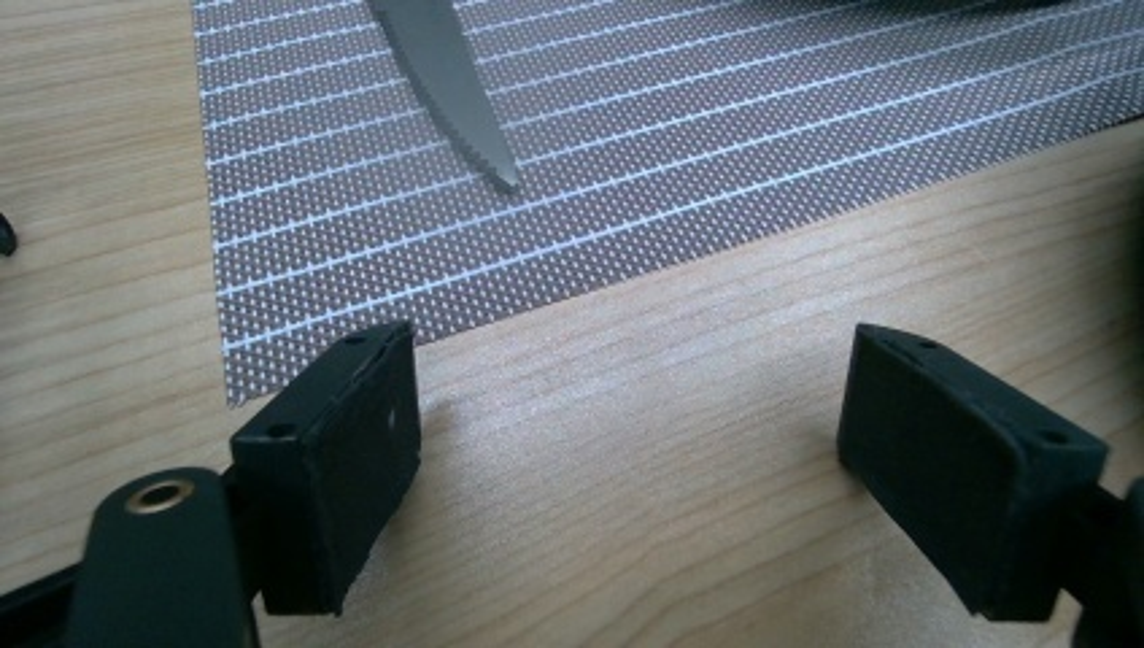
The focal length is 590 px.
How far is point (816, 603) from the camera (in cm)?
9.0
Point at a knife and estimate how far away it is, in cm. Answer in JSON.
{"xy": [481, 147], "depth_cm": 13.4}
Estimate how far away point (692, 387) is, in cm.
10.7
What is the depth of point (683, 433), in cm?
10.3
